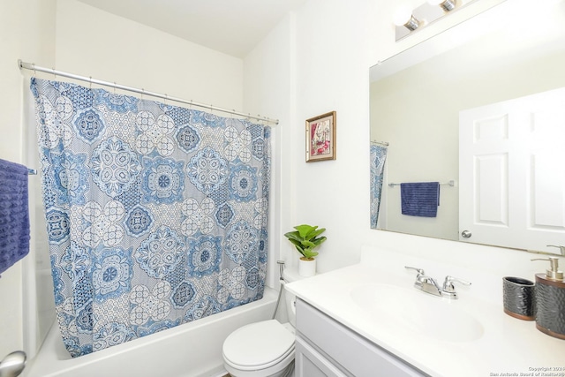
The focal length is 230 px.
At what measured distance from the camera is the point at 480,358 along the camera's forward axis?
21.6 inches

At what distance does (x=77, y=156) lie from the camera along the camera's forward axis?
3.92 feet

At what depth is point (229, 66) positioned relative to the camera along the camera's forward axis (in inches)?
97.1

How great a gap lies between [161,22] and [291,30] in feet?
3.73

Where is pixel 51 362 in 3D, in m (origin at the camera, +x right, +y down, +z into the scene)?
(-1.16, 0.87, 1.14)

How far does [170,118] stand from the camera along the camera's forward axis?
4.83ft

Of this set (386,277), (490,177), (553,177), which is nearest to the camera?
(553,177)

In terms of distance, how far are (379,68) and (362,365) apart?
1321 mm

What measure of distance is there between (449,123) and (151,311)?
192 centimetres

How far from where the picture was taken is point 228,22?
1.93m

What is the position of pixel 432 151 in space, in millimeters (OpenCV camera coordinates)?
(698, -173, 1060)

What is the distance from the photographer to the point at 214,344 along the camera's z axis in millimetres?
1518

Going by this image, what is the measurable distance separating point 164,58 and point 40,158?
1420mm

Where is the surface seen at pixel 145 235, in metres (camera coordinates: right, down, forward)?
(-0.83, 0.28, 1.38)

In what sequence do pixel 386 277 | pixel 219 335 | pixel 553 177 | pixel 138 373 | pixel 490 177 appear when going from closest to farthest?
1. pixel 553 177
2. pixel 490 177
3. pixel 386 277
4. pixel 138 373
5. pixel 219 335

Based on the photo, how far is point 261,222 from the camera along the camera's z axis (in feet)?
6.21

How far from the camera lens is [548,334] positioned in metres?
0.62

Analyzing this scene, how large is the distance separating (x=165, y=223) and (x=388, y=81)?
1.54m

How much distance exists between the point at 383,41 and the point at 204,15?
1.47 m

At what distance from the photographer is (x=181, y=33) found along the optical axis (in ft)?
6.88

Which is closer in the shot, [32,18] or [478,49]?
[478,49]

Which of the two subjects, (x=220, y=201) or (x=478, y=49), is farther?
(x=220, y=201)

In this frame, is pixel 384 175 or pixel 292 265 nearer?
pixel 384 175
